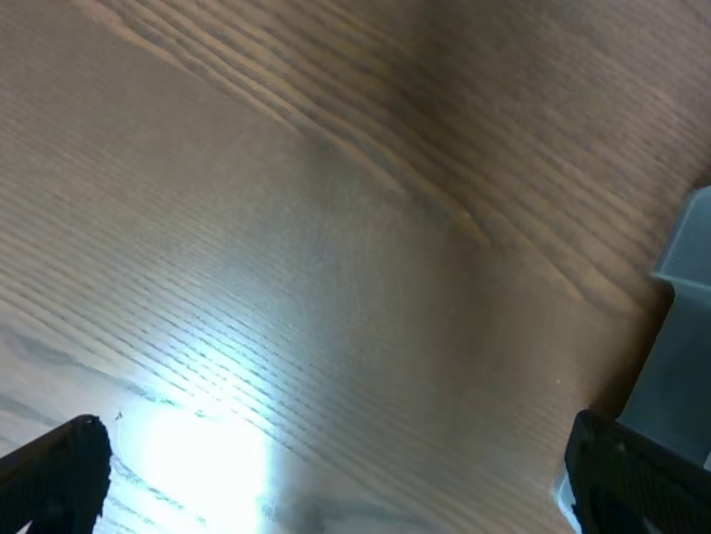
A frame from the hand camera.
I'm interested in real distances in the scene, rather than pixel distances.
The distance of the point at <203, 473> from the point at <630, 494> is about 11.5 in.
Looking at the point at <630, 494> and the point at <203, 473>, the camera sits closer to the point at <630, 494>.
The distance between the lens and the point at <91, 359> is 11.5 in.
